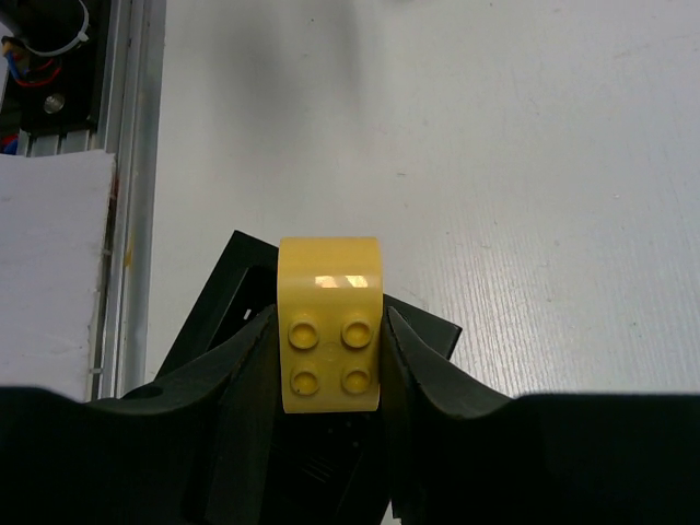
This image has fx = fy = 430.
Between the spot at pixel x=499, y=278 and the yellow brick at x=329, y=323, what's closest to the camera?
yellow brick at x=329, y=323
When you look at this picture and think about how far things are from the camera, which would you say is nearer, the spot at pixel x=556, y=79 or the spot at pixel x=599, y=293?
spot at pixel x=599, y=293
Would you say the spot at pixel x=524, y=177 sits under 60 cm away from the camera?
Yep
